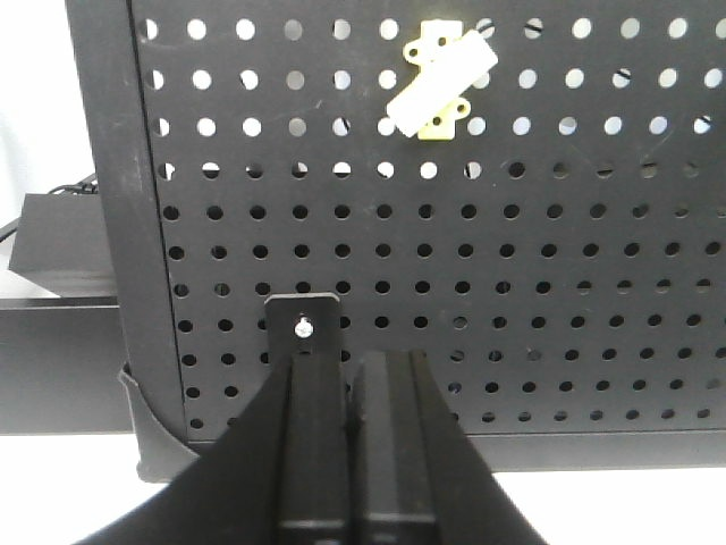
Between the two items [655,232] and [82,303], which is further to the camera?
[82,303]

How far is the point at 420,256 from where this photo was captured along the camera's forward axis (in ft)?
0.702

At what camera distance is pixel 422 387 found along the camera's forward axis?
0.095 meters

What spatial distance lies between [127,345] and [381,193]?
12.0 centimetres

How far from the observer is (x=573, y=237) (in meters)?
0.212

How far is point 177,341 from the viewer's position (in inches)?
8.92

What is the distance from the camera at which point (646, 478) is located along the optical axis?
0.253 m

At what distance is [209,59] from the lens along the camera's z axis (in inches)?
7.36

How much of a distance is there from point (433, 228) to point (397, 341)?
51 mm

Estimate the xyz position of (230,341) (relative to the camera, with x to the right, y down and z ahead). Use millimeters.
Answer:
(-48, 38, 227)

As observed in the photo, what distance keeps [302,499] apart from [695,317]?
0.709 feet

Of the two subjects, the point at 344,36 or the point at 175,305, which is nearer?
the point at 344,36

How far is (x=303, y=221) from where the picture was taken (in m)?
0.208

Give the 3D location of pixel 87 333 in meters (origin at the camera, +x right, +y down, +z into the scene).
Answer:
(-0.121, 0.039, 0.259)

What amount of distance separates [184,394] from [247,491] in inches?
7.17

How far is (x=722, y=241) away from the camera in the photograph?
0.214m
